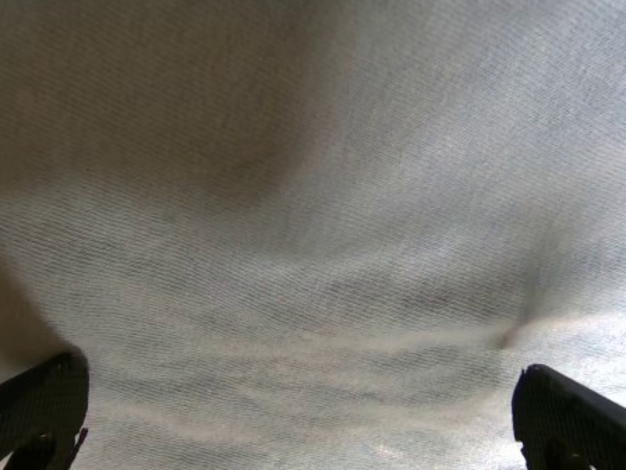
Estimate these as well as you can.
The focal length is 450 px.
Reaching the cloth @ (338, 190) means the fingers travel 0.7 centimetres to the right, 4.1 centimetres up and 0.5 centimetres forward.
